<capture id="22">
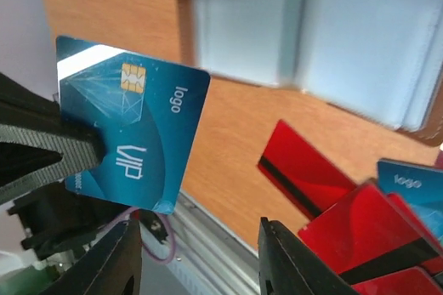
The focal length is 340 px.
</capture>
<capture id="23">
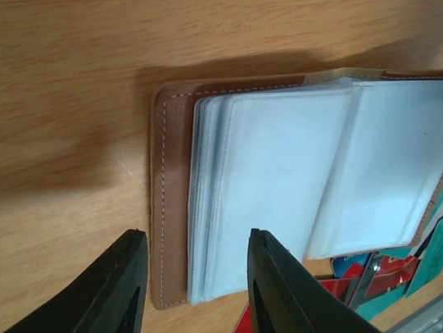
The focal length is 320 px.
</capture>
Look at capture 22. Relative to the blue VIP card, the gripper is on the right.
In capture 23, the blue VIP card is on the right.
